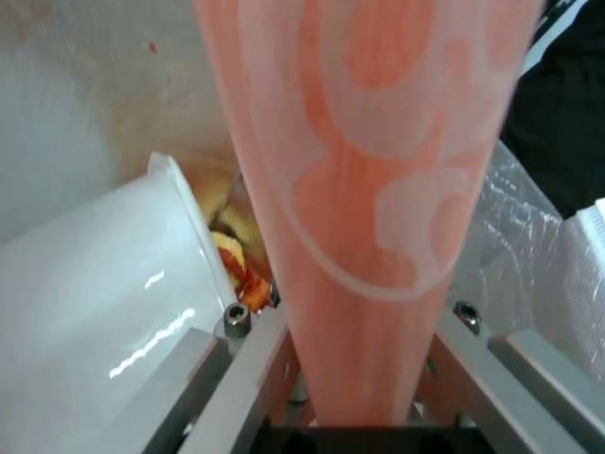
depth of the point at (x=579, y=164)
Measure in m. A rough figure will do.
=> 0.56 meters.
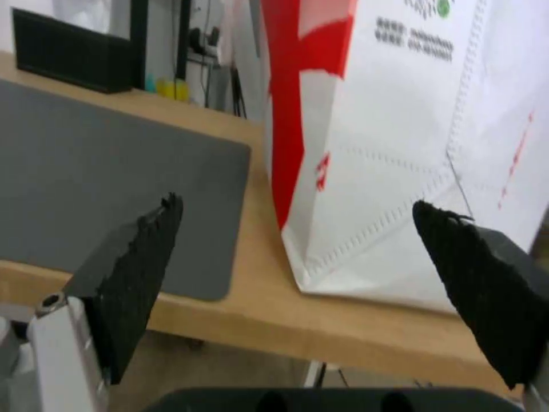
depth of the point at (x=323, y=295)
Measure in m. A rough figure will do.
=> 0.23 meters.
